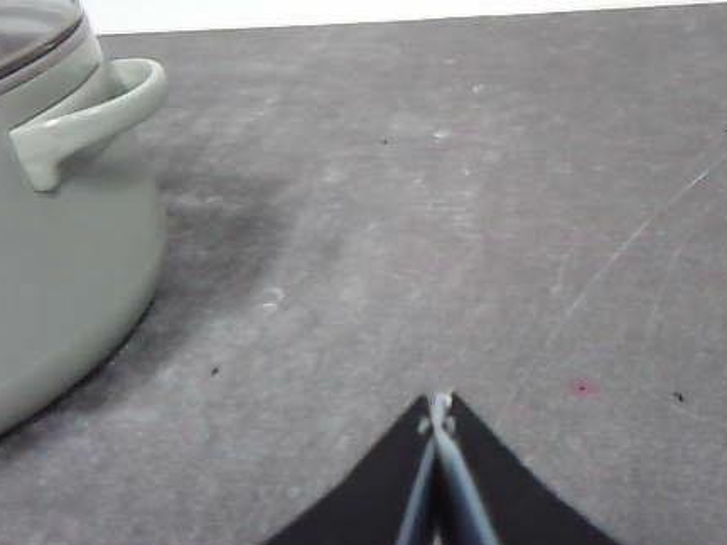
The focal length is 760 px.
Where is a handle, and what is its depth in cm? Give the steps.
Location: (48, 139)
Edges: (23, 166), (161, 69)
Apparent size = √((161 − 23)² + (166 − 69)²) = 169 px
True size ≈ 6.2 cm
Distance = focal length × true size ÷ apparent size = 760 × 6.2 ÷ 169 = 27.9 cm
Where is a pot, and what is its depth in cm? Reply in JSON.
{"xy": [29, 228], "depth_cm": 27.4}
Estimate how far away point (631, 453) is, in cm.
27.4
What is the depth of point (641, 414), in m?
0.29
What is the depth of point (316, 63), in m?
0.67
